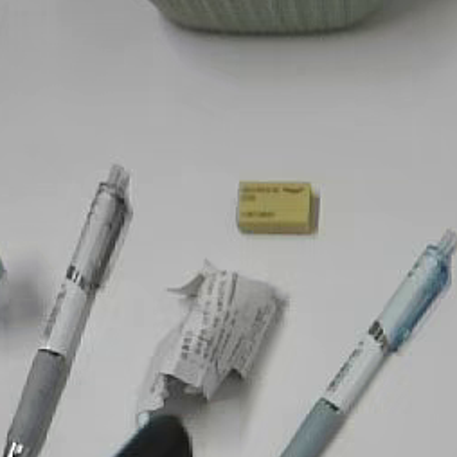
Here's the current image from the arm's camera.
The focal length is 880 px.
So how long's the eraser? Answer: 3.2 cm.
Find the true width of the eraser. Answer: 2.2 cm.
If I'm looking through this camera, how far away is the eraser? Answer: 38.1 cm.
